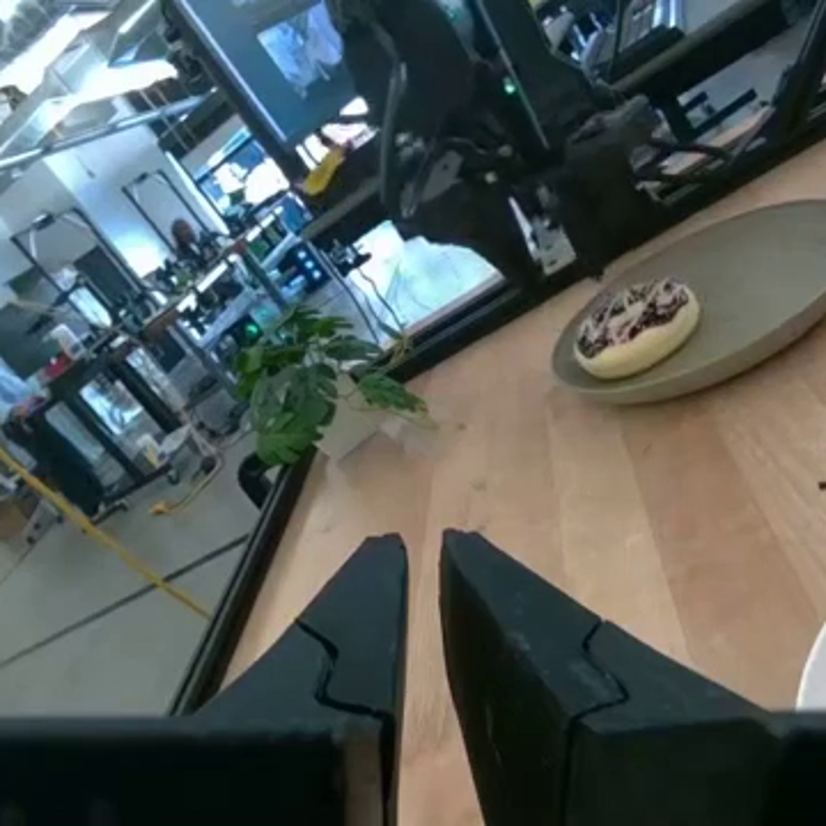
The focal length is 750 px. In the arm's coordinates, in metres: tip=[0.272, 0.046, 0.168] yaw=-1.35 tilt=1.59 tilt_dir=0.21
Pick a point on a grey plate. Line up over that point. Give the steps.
Grey plate: pixel (765, 262)
Spot straight below the gripper: below the picture
Error right in the picture ~ 0.202 m
Error up in the picture ~ 0.371 m
Picture right, in the arm's axes = (cos(yaw), sin(yaw)) = (cos(-1.35), sin(-1.35)) = (0.219, -0.976)
Picture up, in the arm's axes = (-sin(yaw), cos(yaw)) = (0.976, 0.219)
Move = error right * picture right + error up * picture up = 0.202 * (0.219, -0.976) + 0.371 * (0.976, 0.219) = (0.406, -0.116) m
Goal = tip + move = (0.272, 0.046) + (0.406, -0.116) = (0.678, -0.070) m
Distance to move = sqrt(0.406**2 + (-0.116)**2) = 0.422 m
Lined up before moving (within 0.02 m)? 0.422 >= 0.02, so no
